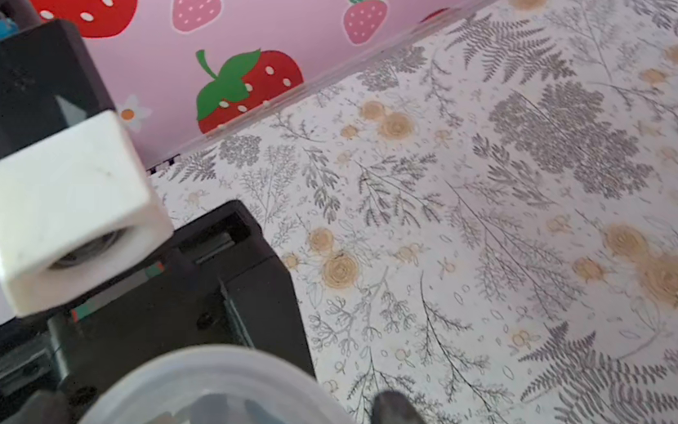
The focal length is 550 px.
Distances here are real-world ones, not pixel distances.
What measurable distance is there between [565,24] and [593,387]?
397 millimetres

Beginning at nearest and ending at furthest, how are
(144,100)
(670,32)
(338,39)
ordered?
(670,32), (144,100), (338,39)

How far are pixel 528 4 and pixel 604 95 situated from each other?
0.558 ft

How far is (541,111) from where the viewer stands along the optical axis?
2.093ft

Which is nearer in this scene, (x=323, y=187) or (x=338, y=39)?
(x=323, y=187)

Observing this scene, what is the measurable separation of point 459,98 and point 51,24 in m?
0.599

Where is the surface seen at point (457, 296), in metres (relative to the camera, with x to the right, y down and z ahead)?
(0.098, 0.067, 0.548)

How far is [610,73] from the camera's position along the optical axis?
644 mm

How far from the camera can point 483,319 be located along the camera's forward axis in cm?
53.2

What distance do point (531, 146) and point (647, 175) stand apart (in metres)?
0.096

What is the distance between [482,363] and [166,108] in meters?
0.494

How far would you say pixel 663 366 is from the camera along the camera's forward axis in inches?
19.21

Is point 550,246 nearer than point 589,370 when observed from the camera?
No

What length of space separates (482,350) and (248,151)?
0.348 m

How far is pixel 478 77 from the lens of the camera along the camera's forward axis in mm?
688

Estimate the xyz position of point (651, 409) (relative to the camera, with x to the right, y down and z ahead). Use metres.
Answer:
(0.211, 0.124, 0.475)

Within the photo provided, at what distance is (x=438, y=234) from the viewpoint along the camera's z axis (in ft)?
1.923

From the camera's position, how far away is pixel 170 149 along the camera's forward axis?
2.625 feet

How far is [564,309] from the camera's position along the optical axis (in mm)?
523

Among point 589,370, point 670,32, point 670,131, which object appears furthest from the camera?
point 670,32

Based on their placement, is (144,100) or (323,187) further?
(144,100)

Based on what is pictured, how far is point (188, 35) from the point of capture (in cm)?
68.2

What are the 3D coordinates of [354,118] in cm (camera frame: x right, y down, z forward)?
(1.4, -11.1, 70.0)
